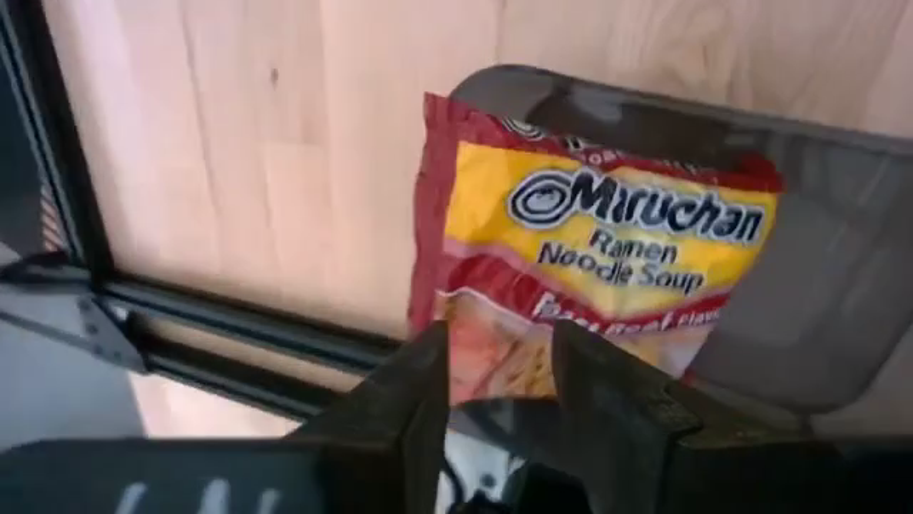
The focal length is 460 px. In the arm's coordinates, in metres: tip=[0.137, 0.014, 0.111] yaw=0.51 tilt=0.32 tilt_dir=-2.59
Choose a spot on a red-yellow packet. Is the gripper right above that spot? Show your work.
Red-yellow packet: at (592, 271)
Going straight down, the gripper lands at: (533, 277)
Gap right in the picture ~ 0.018 m
Gap up in the picture ~ 0.003 m
Picture right, in the arm's axes = (cos(yaw), sin(yaw)) = (cos(0.51), sin(0.51)) = (0.873, 0.488)
Picture up, in the arm's axes = (-sin(yaw), cos(yaw)) = (-0.488, 0.873)
Move = gap right * picture right + gap up * picture up = 0.018 * (0.873, 0.488) + 0.003 * (-0.488, 0.873) = (0.014, 0.011) m
Target = tip + move = (0.137, 0.014) + (0.014, 0.011) = (0.151, 0.025) m
Length of the move = sqrt(0.014**2 + 0.011**2) = 0.018 m
Lined up (within 0.02 m)? 0.018 < 0.02, so yes
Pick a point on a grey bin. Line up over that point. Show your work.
Grey bin: at (842, 271)
Going straight down, the gripper lands at: (533, 277)
Gap right in the picture ~ 0.115 m
Gap up in the picture ~ -0.015 m
Picture right, in the arm's axes = (cos(yaw), sin(yaw)) = (cos(0.51), sin(0.51)) = (0.873, 0.488)
Picture up, in the arm's axes = (-sin(yaw), cos(yaw)) = (-0.488, 0.873)
Move = gap right * picture right + gap up * picture up = 0.115 * (0.873, 0.488) + (-0.015) * (-0.488, 0.873) = (0.108, 0.043) m
Target = tip + move = (0.137, 0.014) + (0.108, 0.043) = (0.245, 0.057) m
Length of the move = sqrt(0.108**2 + 0.043**2) = 0.116 m
Lined up before moving (within 0.02 m)? 0.116 >= 0.02, so no
